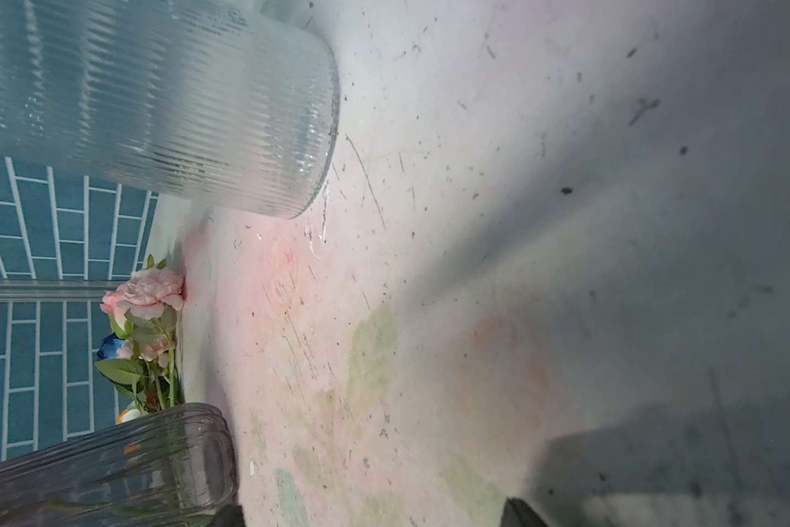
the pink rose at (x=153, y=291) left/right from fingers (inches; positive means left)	9.5
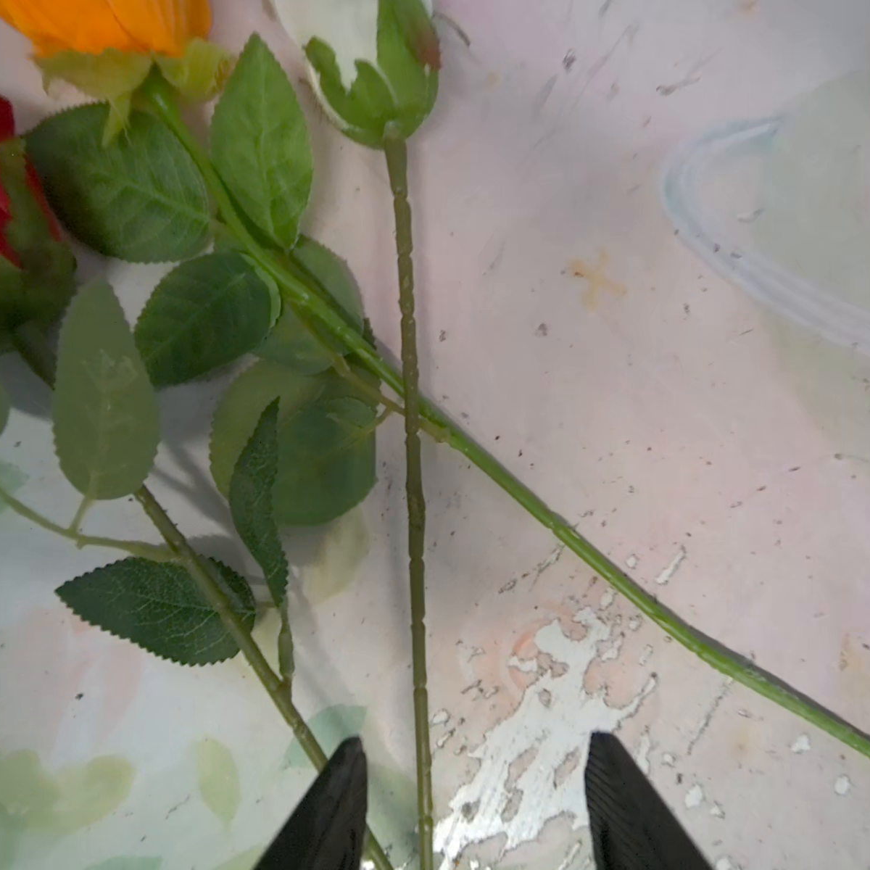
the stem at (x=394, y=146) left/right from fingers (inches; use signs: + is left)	1.2
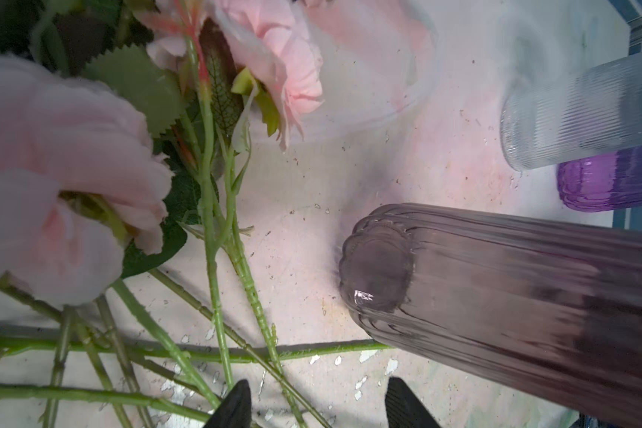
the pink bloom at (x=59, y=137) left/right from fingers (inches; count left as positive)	2.7
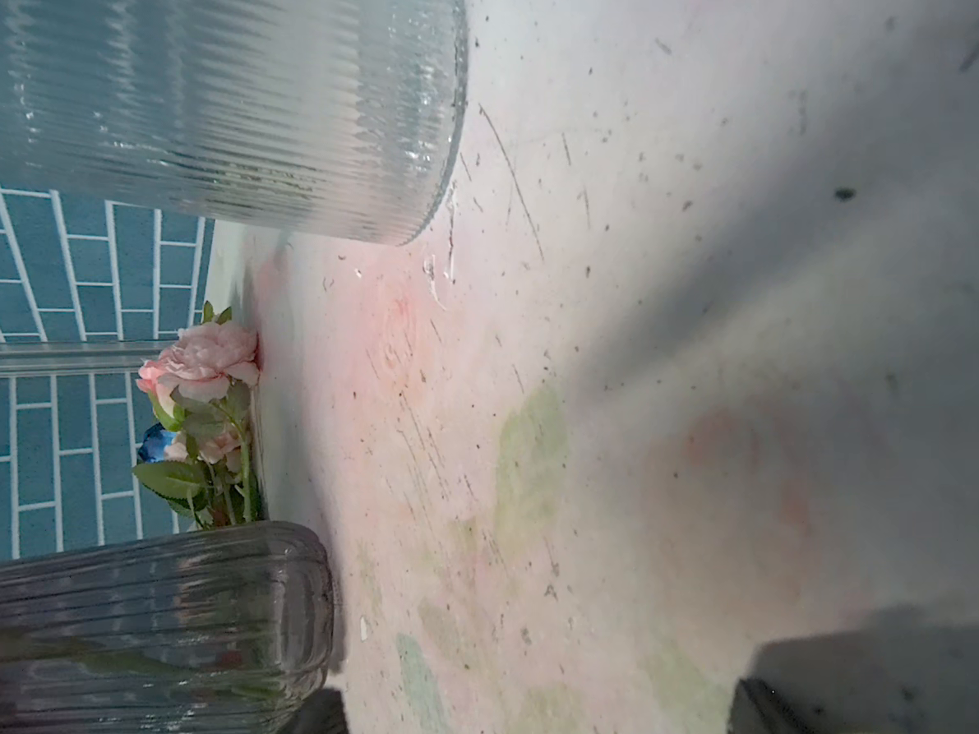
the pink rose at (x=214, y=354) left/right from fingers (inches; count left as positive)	9.2
